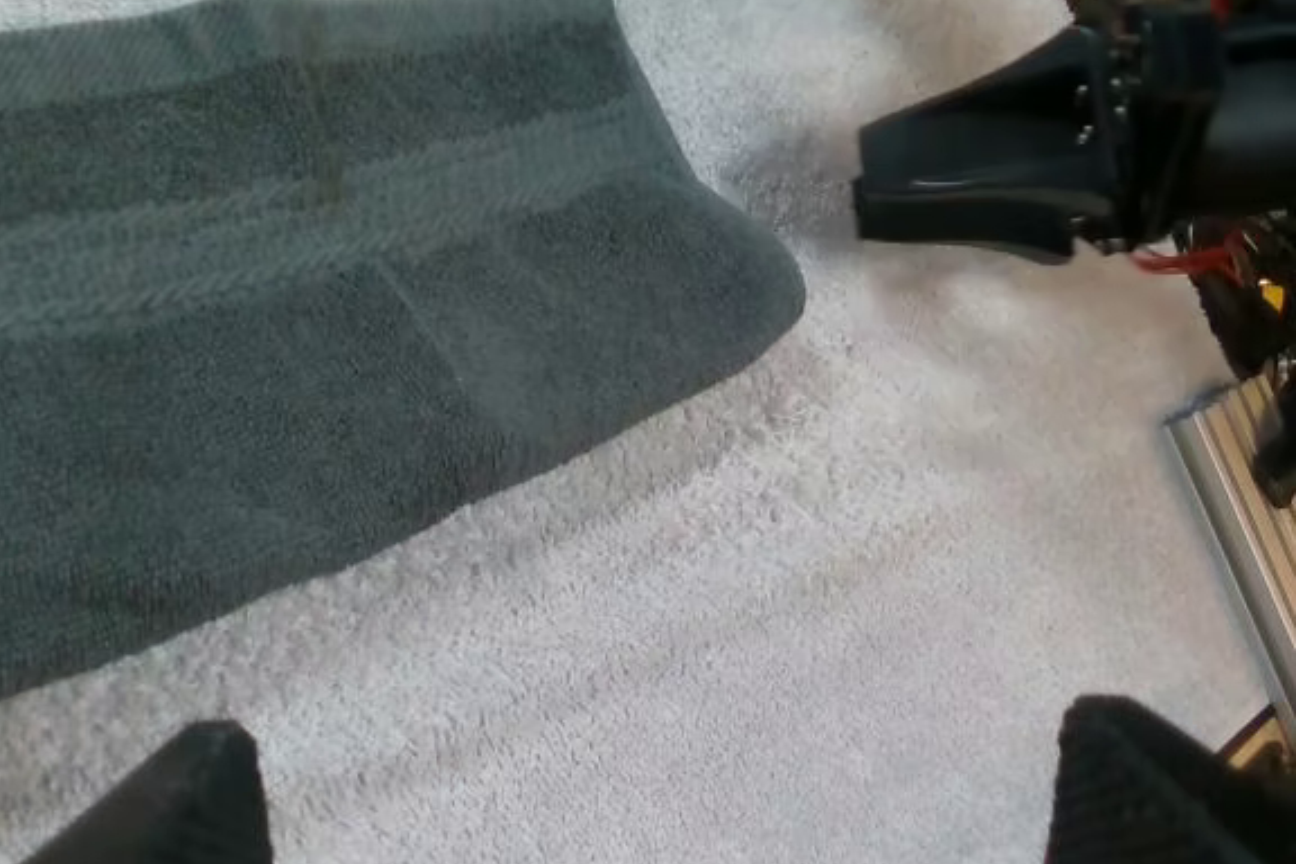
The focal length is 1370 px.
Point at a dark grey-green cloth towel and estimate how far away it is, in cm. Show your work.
Location: (248, 280)
Edges: (156, 17), (346, 562)
Span in the image = sqrt((346 - 156)^2 + (562 - 17)^2) = 577 px
Physical span: about 14.2 cm
Depth = focal length * physical span / span in the image = 1370 * 14.2 / 577 = 33.7 cm
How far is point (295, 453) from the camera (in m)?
0.323
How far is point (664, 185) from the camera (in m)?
0.430
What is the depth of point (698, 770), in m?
0.369
